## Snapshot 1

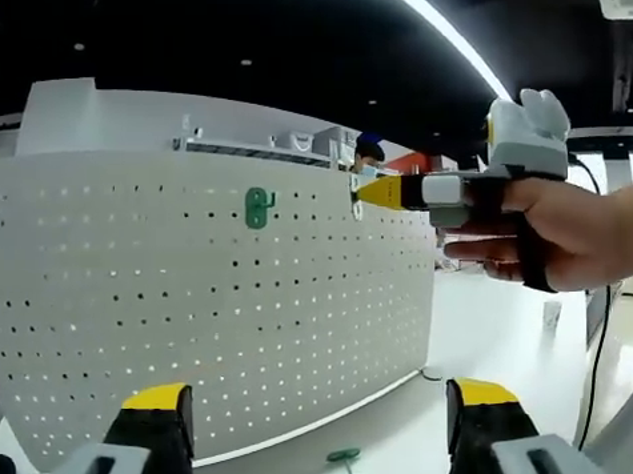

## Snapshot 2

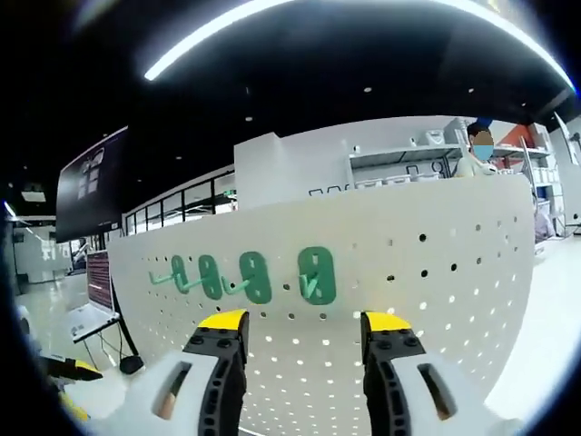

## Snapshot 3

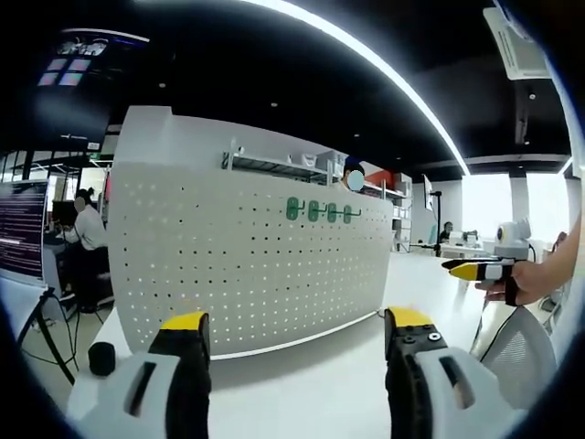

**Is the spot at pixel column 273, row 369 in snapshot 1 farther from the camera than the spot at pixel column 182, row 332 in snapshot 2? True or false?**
True

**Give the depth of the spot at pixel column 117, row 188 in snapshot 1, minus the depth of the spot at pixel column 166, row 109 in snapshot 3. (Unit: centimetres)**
-179.6 cm

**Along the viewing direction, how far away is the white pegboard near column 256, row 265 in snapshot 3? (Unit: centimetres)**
About 34.6 cm

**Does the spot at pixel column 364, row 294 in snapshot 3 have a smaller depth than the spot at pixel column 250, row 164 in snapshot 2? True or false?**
True

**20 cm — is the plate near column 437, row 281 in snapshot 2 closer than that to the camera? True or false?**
True

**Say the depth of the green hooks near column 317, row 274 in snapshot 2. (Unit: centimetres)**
About 13.5 cm

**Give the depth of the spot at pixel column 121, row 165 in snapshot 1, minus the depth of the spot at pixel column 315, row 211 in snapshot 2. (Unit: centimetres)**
8.1 cm

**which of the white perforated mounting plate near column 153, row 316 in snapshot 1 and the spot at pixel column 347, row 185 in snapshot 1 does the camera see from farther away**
The spot at pixel column 347, row 185 in snapshot 1

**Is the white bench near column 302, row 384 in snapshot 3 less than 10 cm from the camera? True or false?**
False

